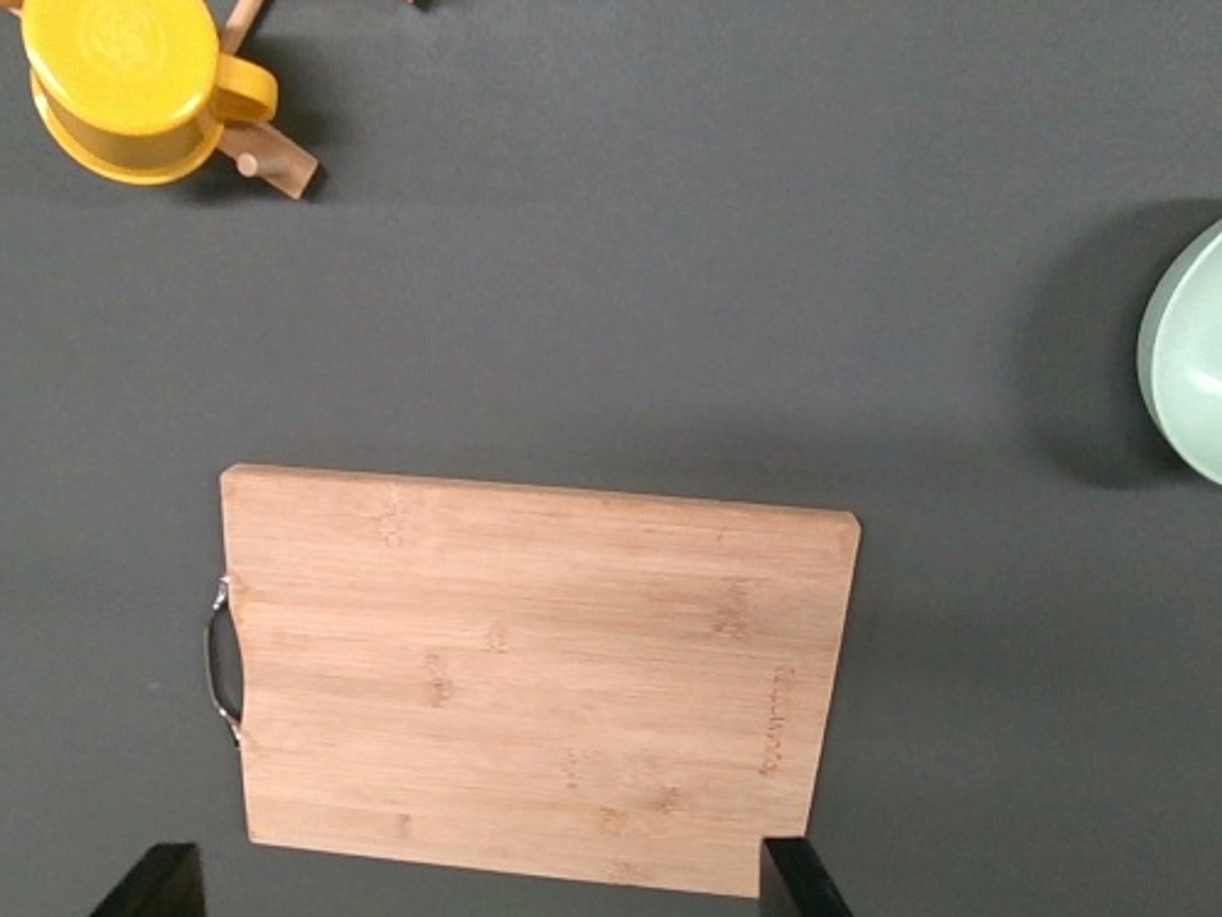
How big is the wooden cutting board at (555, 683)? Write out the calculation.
Real span ~ 32.3 cm
Opposite edges: (241, 656), (827, 707)
Span in pixels = sqrt((827 - 241)**2 + (707 - 656)**2) = 588 px
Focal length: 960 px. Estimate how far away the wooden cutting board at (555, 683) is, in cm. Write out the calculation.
Depth = focal length * real span / span in pixels = 960 * 32.3 / 588 = 52.7 cm
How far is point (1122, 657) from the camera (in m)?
0.499
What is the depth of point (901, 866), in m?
0.556
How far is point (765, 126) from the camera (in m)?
0.428
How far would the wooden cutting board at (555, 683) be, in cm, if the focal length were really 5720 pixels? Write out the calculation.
Depth = focal length * real span / span in pixels = 5720 * 32.3 / 588 = 314.2 cm
